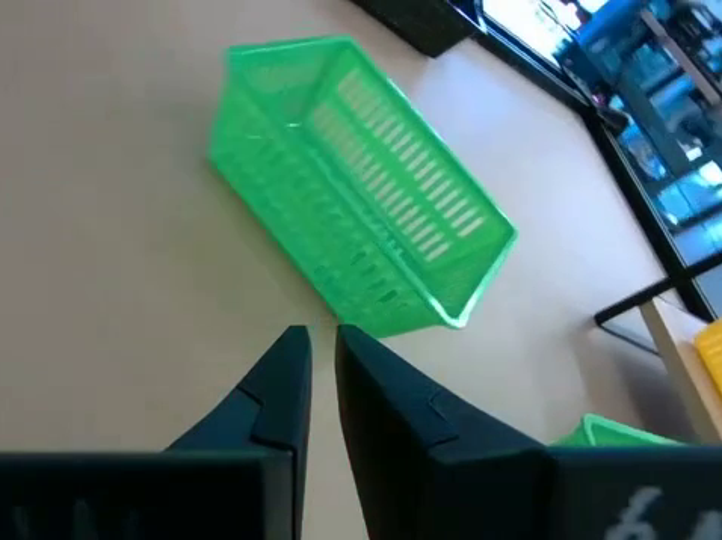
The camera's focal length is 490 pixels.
If the gripper fingers can only open to 25 cm, is the green basket located at <325, 106> too wide to fit between them?
A) Yes
B) No
=> B)
To be placed on the black basket located at <432, 23>, does the green basket located at <325, 106> have to go down or up in the frame?
A) down
B) up
=> B)
Suppose the black basket located at <432, 23> doesn't move. Would the green basket located at <325, 106> have to travel farther from the camera or closer to the camera to reach it?
A) closer
B) farther
=> B)
